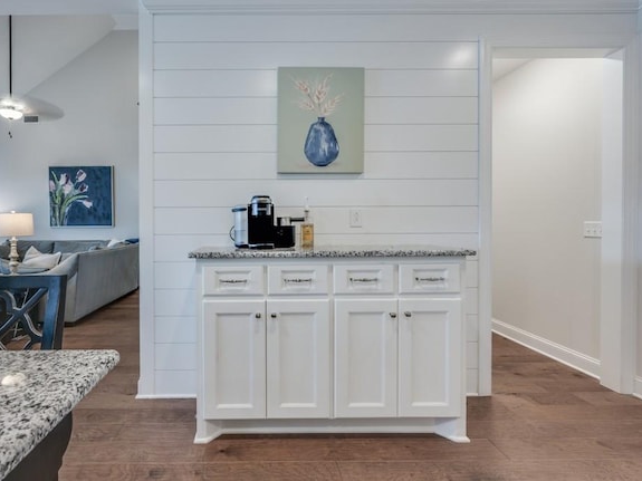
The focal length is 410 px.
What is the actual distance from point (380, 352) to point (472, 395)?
948mm

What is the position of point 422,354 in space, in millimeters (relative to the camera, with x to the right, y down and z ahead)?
(504, 564, 2031)

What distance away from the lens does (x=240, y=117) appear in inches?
102

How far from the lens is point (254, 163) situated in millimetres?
2598

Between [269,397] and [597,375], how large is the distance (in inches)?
92.3

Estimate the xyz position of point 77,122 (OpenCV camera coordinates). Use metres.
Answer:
(-4.22, -2.05, 7.33)

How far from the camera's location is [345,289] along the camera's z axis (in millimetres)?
2052

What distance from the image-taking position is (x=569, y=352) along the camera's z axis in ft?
10.2

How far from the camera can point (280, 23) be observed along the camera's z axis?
2571mm

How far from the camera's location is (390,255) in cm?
203

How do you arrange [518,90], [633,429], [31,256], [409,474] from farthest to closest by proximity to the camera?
[31,256], [518,90], [633,429], [409,474]

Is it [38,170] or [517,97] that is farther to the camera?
[38,170]

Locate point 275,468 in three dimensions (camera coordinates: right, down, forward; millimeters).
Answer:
(-203, 1020, 1859)

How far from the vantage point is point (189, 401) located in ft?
8.40

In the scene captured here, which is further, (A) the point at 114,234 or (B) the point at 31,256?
(A) the point at 114,234

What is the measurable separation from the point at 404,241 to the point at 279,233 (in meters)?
0.81

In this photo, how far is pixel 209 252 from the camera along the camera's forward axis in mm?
2024

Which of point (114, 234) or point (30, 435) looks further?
point (114, 234)

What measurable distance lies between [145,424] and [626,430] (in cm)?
256

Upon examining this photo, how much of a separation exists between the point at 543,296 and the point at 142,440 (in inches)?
122

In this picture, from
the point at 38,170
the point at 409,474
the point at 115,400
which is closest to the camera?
the point at 409,474

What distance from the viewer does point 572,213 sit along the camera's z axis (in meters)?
3.10

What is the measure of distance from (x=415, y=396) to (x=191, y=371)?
140 cm
